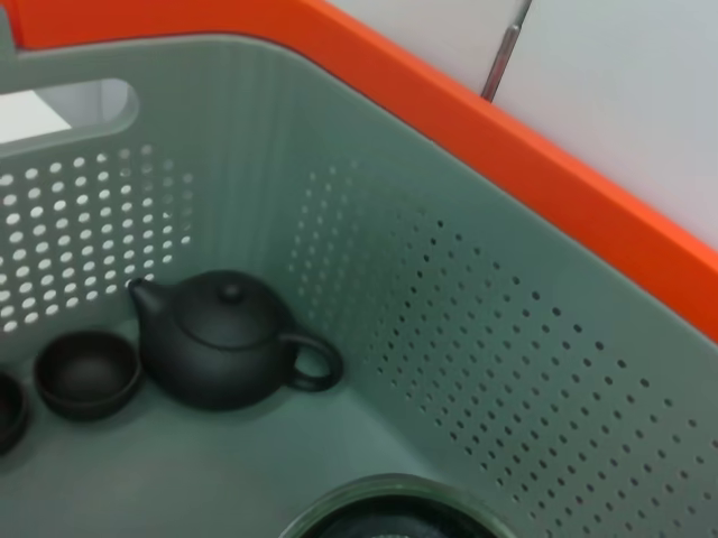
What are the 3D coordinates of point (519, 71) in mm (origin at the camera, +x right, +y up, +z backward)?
(61, 79, -270)

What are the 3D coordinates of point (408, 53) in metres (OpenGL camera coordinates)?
(0.017, 0.089, -0.278)

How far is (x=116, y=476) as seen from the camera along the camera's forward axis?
318 millimetres

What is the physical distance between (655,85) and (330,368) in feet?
0.69

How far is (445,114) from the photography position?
0.27m

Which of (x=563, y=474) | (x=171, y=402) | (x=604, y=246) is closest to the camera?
(x=604, y=246)

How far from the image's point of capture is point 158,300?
0.34 meters

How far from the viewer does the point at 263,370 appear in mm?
343

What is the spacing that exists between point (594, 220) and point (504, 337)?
0.07 meters

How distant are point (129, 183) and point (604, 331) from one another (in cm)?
21.9

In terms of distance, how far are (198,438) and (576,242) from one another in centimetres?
20.8

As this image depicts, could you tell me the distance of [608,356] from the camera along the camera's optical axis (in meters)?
0.26

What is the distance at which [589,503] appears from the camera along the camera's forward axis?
29.2 cm

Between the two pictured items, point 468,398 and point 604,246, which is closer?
point 604,246

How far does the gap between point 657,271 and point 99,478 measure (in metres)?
0.26

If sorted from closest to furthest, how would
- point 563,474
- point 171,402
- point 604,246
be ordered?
point 604,246
point 563,474
point 171,402

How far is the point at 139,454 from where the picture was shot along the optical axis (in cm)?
32.9

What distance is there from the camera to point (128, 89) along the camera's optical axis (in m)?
0.29

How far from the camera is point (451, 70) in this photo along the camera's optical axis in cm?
29.4

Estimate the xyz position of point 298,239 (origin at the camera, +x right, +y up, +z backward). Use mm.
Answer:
(-35, 17, -356)

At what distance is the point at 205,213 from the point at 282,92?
82 mm

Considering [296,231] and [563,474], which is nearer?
[563,474]
